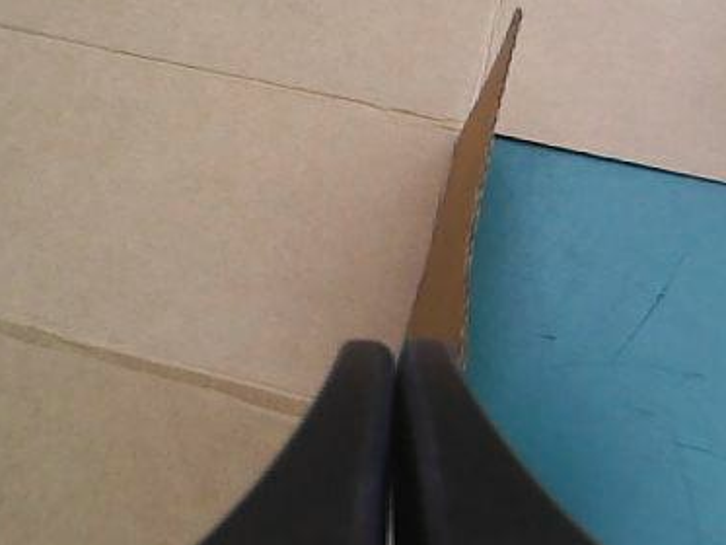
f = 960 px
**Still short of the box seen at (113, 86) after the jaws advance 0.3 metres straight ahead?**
no

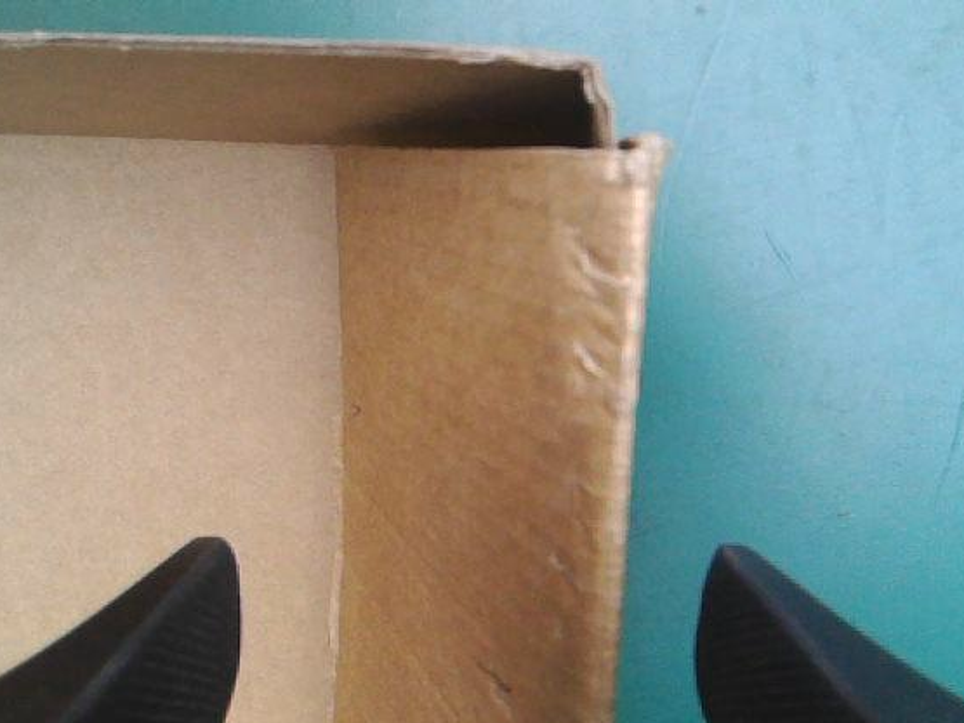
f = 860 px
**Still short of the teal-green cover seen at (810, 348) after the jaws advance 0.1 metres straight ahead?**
no

